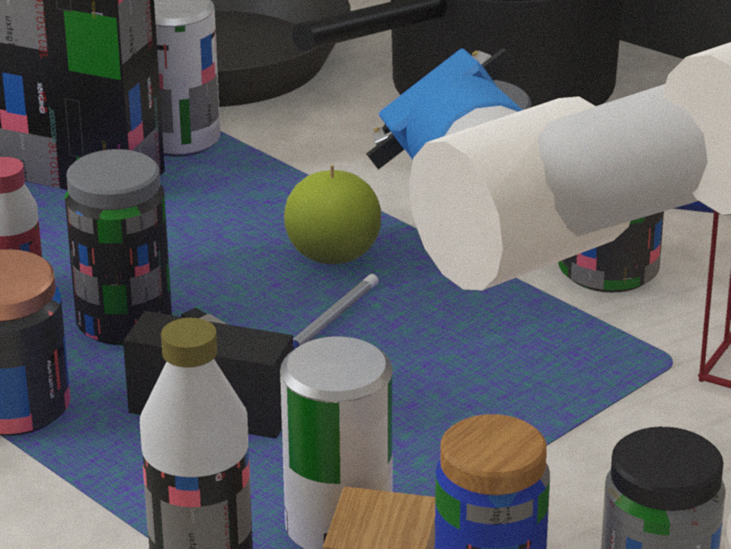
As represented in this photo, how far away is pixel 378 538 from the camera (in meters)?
1.215

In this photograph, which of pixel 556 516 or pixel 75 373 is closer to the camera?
pixel 556 516

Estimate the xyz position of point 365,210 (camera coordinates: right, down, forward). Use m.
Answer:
(0.000, -0.047, 1.556)

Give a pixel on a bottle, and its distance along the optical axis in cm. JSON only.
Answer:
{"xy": [195, 447], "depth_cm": 116.7}

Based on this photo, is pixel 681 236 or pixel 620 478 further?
pixel 681 236

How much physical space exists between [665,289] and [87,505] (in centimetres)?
46.9

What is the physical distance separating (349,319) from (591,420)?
20.4 cm

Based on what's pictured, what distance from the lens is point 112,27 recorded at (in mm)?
1593

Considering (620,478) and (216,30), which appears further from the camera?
(216,30)

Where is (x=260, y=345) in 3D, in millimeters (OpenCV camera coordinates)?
(-68, 46, 1388)

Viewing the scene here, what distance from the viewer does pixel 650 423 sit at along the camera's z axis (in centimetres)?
141.3

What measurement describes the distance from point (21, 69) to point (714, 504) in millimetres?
742

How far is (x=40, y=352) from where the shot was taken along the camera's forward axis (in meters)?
1.375

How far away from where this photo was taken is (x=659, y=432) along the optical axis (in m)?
1.150

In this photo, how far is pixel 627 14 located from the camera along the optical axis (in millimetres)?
1906

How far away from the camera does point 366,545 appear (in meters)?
1.210

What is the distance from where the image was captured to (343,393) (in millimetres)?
1229

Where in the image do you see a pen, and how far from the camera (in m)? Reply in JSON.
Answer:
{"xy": [335, 311], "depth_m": 1.517}

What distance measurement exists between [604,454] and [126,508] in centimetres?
30.9
